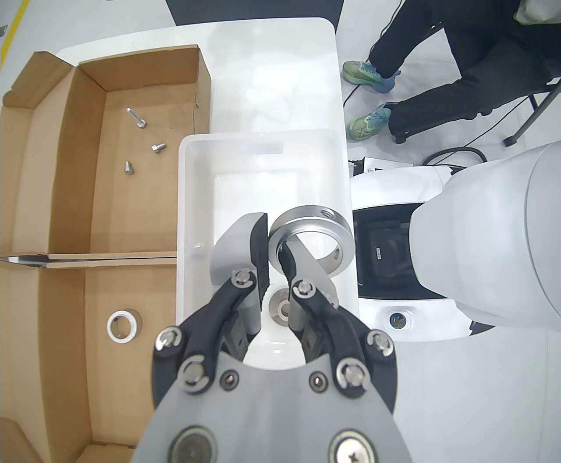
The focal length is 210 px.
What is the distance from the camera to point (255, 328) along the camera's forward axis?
0.097m

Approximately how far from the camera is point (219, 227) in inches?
13.18

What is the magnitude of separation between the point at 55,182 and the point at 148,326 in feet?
0.850

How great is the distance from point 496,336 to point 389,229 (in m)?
0.916

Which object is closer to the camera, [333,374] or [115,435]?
[333,374]

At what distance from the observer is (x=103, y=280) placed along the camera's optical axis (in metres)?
0.332

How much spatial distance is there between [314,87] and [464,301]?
0.412 metres

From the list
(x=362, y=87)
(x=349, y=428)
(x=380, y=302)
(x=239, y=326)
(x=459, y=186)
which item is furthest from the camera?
(x=362, y=87)

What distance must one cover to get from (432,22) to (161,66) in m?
1.005

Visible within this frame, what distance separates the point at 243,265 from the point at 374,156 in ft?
3.894

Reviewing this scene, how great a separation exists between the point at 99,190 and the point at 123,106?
162 millimetres

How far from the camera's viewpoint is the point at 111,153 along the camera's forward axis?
0.357m

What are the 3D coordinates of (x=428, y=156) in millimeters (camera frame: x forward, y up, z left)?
(1062, 408, -812)

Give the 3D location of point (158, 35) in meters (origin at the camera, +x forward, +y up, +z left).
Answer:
(0.385, 0.395, 0.230)

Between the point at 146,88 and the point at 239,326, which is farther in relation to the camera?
the point at 146,88

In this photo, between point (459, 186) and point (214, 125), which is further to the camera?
point (214, 125)

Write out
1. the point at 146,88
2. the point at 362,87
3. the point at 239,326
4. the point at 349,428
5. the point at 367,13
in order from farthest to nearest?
the point at 367,13 → the point at 362,87 → the point at 146,88 → the point at 239,326 → the point at 349,428

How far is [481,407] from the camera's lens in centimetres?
92.8

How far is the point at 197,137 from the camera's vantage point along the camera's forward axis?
257mm

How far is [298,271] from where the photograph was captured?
101mm

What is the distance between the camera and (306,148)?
28.6cm

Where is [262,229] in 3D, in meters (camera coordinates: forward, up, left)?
(0.117, 0.003, 0.006)

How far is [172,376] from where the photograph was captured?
6.3 cm
